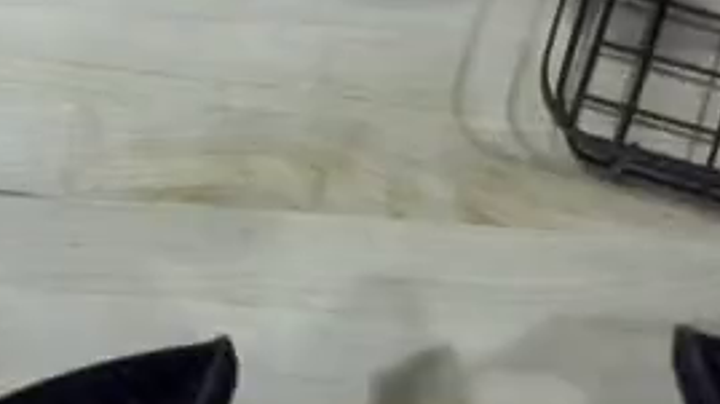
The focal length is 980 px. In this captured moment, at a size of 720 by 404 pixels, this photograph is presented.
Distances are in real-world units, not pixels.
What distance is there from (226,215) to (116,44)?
102 mm

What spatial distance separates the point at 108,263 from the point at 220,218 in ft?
0.185

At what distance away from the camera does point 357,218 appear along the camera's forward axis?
46.0 cm

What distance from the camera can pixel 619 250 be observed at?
445mm

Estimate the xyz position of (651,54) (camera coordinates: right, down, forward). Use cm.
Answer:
(13.9, -7.0, 46.1)

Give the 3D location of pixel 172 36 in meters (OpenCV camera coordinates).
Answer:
(-0.089, -0.080, 0.488)

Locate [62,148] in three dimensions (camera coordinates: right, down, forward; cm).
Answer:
(-14.0, -2.5, 48.2)

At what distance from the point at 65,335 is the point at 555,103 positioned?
25.3 centimetres

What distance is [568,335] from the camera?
0.439 meters

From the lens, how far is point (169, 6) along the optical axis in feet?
1.614

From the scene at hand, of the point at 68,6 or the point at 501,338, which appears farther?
the point at 68,6

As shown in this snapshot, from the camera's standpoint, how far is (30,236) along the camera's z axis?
474 mm

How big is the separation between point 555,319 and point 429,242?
68 millimetres

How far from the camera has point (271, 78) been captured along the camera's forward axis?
0.479 metres

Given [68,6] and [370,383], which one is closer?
[370,383]

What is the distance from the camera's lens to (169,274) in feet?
1.520

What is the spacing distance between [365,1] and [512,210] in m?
0.125

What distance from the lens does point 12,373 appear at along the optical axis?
0.461 metres

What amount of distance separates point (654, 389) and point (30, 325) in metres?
0.288

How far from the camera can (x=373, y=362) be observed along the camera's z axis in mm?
445
